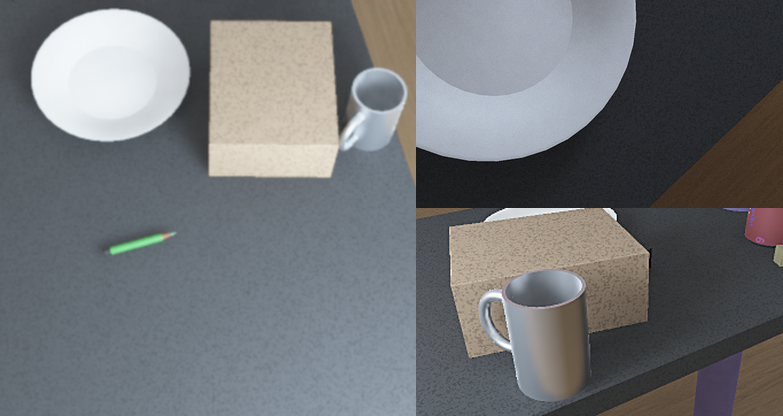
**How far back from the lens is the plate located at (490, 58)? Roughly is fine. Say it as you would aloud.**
Twenty-seven centimetres

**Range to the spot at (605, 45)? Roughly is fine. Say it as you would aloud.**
Twenty-eight centimetres

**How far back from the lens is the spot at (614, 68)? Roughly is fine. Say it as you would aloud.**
Twenty-eight centimetres

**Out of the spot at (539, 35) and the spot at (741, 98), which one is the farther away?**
The spot at (741, 98)

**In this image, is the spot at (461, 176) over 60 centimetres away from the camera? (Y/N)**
N

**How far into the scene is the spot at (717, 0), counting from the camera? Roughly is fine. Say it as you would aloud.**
Thirty-two centimetres

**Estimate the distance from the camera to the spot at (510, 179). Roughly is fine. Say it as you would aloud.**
Twenty-nine centimetres

